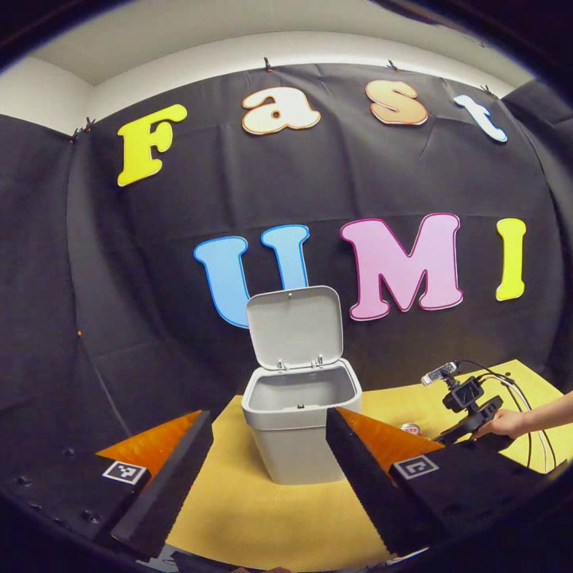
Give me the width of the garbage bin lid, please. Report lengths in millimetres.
199 mm
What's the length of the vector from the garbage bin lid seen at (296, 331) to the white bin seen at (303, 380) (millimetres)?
150 mm
